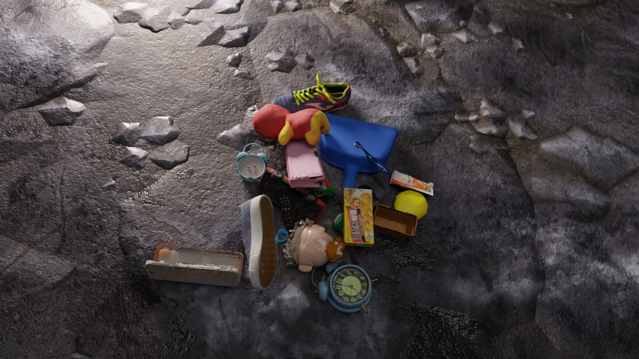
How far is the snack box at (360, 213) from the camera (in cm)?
117.5
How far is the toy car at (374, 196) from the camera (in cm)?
126.1
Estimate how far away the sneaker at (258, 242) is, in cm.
114.1
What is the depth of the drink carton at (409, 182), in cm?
129.5
